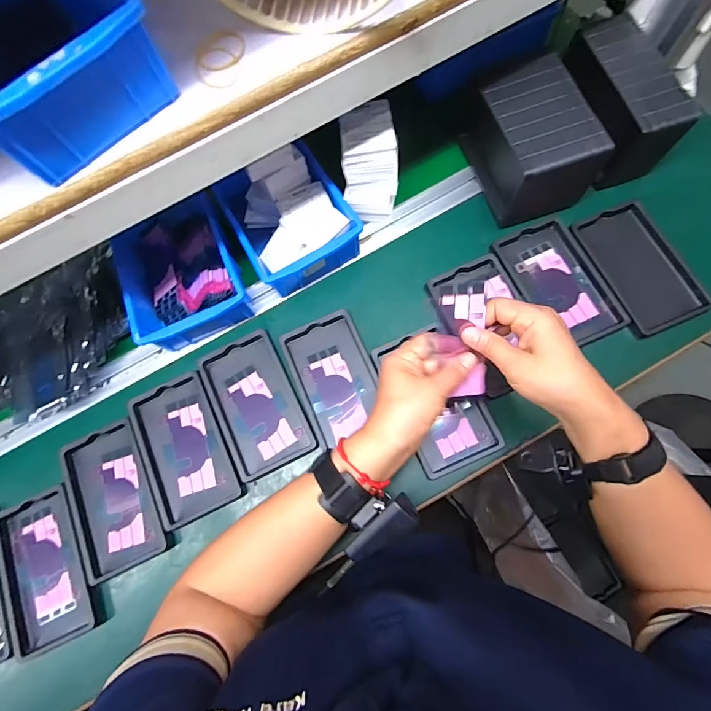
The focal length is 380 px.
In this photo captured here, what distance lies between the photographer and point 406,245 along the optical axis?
509 millimetres

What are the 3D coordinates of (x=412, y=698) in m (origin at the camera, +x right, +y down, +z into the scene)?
(0.034, 0.203, 0.224)

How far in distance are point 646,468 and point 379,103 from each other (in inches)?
17.14

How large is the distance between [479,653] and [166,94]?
435 millimetres

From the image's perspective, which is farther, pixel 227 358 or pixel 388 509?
pixel 227 358

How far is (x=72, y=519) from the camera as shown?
17.00 inches

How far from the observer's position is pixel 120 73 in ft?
0.824

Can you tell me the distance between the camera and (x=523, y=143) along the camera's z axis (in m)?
0.407

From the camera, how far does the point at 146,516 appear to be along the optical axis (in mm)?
424

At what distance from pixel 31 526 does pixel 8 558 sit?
38 mm

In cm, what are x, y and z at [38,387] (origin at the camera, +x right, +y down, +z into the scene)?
(-37.9, 3.8, 45.1)

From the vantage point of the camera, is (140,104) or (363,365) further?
(363,365)

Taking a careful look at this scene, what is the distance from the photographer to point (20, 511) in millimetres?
435

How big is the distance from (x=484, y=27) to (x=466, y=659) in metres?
0.501

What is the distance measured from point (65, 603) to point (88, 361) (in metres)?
0.268

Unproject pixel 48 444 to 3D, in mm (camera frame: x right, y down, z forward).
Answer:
(-394, 115, 486)

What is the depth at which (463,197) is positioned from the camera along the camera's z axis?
1.651 feet

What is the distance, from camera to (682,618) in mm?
267

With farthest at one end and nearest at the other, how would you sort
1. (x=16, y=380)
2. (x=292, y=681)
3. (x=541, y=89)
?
1. (x=16, y=380)
2. (x=541, y=89)
3. (x=292, y=681)

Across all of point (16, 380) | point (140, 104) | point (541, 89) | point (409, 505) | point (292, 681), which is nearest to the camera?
point (292, 681)

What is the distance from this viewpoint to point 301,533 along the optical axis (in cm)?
32.0

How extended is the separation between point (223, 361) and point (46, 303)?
0.247 metres

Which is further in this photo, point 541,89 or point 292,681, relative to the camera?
point 541,89
